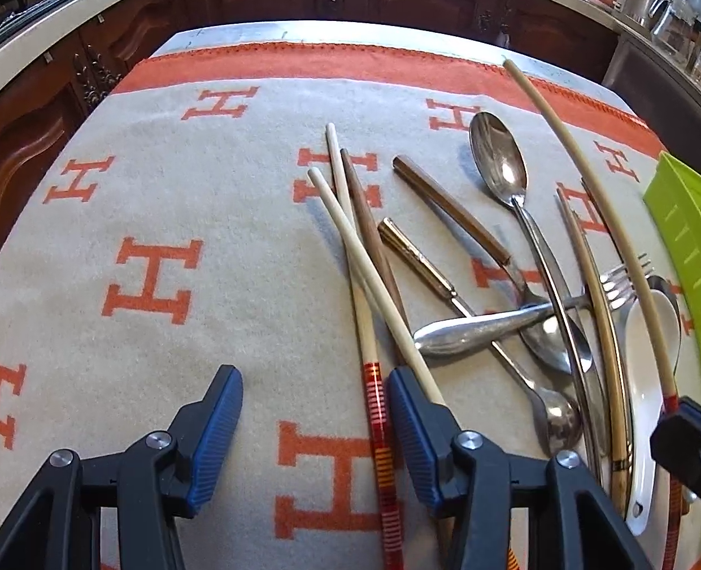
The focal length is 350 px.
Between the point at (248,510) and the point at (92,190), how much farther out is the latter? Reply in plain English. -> Taking the point at (248,510) as the reference, the point at (92,190) is farther away by 6.7cm.
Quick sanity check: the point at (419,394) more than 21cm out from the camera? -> no
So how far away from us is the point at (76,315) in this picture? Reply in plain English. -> From where the picture was taken, the point at (76,315) is about 12.6cm away.
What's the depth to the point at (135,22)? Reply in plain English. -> The photo places the point at (135,22) at a depth of 37.3cm.
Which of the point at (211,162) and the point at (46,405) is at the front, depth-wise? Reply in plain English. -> Of the point at (211,162) and the point at (46,405), the lower depth value goes to the point at (46,405).
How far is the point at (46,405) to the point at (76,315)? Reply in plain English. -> The 3D distance between the point at (46,405) and the point at (76,315) comes to 4.6cm.
